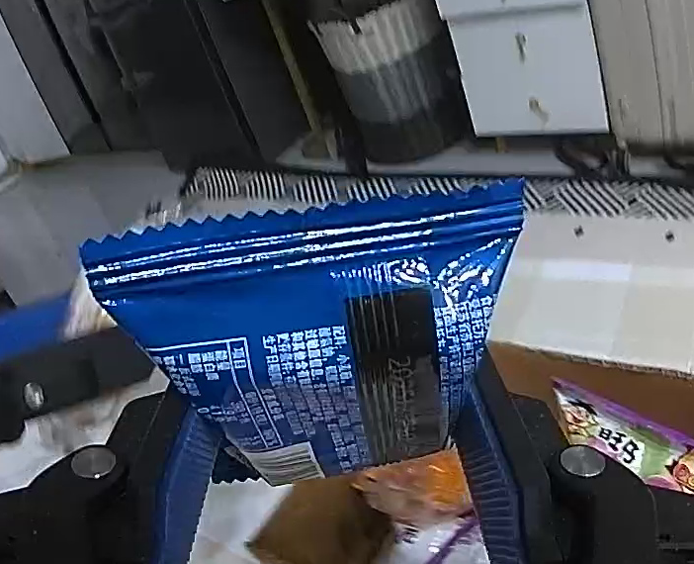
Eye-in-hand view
Operator: Where in the image can you see the open cardboard box? (Use "unknown" if it's out of view.)
Robot: x=684, y=404
Operator: How much more depth does pixel x=241, y=490 have than pixel x=668, y=501? Give it in centimetres.
Robot: around 38.8 cm
Operator: At which pixel can you see a blue foil snack bag, and how far away, in centimetres? (Use "unknown" if it's out of view.)
Robot: x=317, y=334, 8.8 cm
